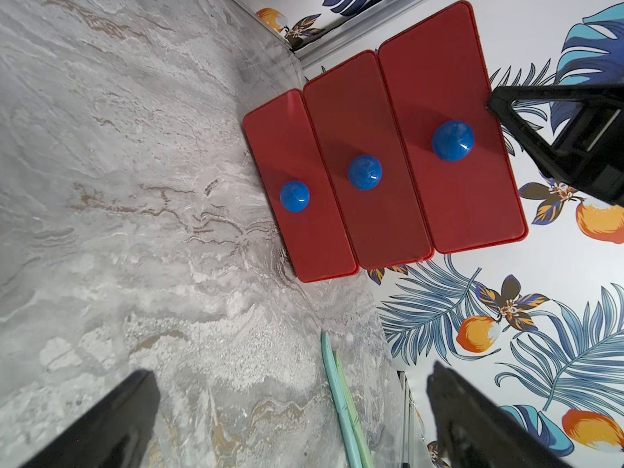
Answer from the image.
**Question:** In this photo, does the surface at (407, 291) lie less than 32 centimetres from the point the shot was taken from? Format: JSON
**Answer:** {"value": false}

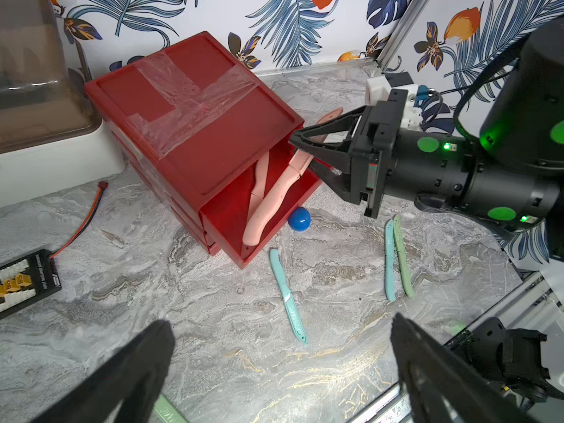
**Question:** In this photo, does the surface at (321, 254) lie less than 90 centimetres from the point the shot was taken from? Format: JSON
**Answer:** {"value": true}

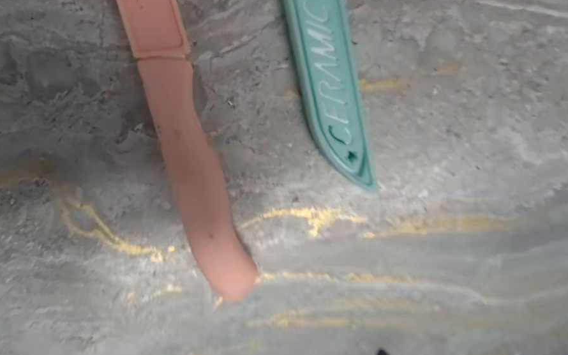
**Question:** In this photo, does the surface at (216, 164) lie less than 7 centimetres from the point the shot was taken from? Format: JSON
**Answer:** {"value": false}

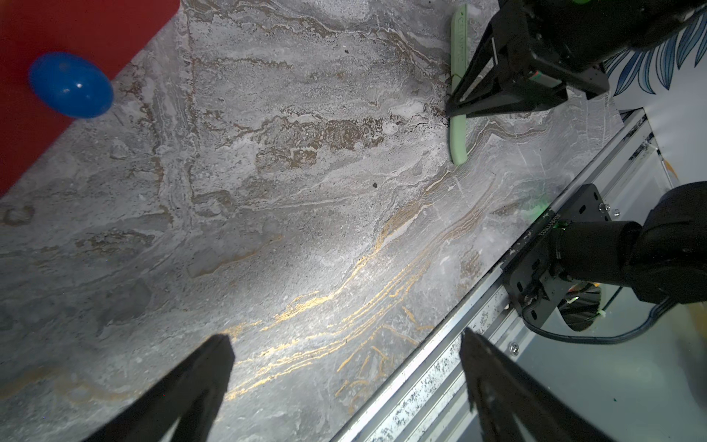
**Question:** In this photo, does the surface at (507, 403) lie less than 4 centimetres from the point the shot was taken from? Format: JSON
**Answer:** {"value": false}

